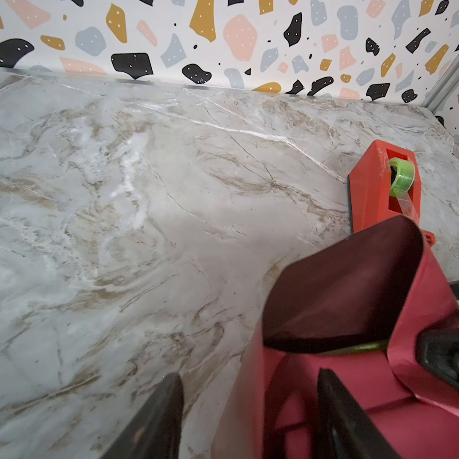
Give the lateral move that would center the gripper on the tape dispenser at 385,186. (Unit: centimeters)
That's 15.8 cm to the right.
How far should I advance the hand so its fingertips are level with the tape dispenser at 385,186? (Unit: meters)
Estimated 0.226 m.
